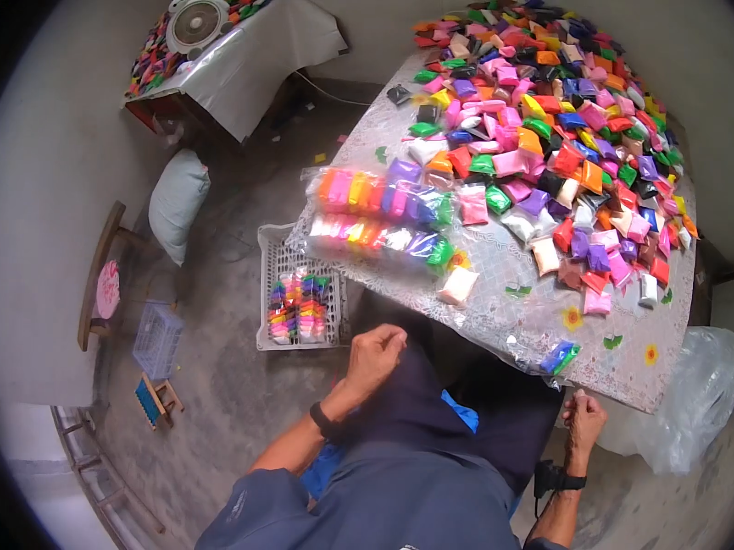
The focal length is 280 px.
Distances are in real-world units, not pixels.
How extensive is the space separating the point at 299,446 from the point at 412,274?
343mm

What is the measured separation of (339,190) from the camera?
476 mm

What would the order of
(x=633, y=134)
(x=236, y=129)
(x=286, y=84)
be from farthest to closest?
(x=286, y=84)
(x=236, y=129)
(x=633, y=134)

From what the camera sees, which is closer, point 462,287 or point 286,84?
point 462,287

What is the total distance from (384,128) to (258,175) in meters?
1.095

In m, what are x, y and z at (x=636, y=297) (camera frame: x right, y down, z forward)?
(0.539, 0.046, 0.373)

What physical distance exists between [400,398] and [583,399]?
1.134 ft

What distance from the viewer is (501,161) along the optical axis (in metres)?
0.444

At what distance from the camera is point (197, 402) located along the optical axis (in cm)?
121.4

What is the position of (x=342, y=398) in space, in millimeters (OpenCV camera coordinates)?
(-39, 183, 391)

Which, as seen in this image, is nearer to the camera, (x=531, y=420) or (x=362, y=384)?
(x=362, y=384)

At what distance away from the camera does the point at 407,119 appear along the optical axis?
581 millimetres

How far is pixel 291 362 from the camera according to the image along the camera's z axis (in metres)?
1.144

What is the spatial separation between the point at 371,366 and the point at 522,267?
1.037 ft

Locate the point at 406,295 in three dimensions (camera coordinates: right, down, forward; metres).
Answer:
(0.069, 0.036, 0.498)

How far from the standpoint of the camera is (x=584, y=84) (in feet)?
1.231

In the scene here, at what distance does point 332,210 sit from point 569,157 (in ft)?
1.525

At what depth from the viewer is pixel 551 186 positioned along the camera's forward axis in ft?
1.345

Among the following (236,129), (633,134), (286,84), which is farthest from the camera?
(286,84)

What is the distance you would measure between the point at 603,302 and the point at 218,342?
4.757ft

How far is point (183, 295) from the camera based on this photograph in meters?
1.382

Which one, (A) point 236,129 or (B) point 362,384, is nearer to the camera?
(B) point 362,384

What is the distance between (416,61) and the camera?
617 millimetres
